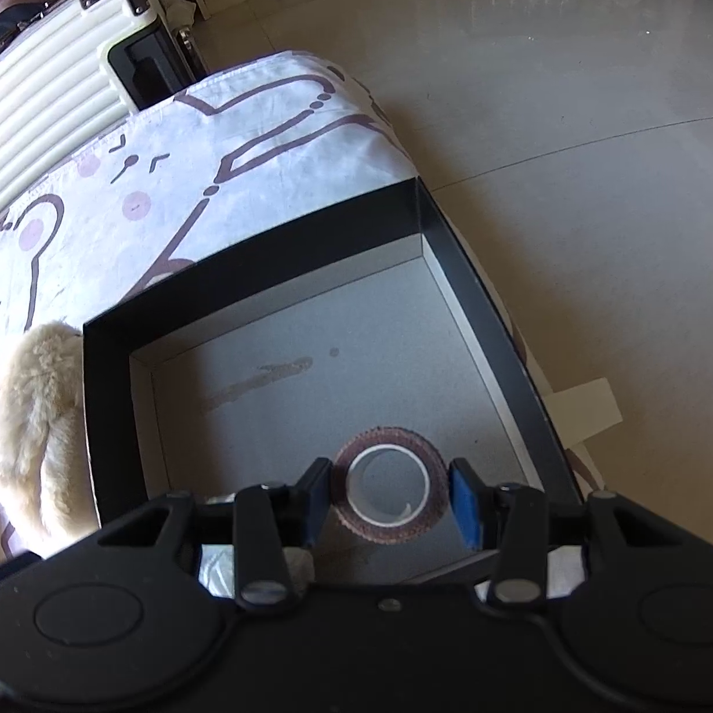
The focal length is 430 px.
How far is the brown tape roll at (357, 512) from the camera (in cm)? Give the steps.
True span ≈ 3.7 cm
Edge pixels: (389, 427), (389, 543)
Apparent span = 543 - 427 = 116 px
Distance from the camera = focal length · true span / apparent span = 430 · 3.7 / 116 = 13.7 cm
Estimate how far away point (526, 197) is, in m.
0.48
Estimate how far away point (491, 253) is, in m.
0.46
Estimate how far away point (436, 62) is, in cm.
61.2
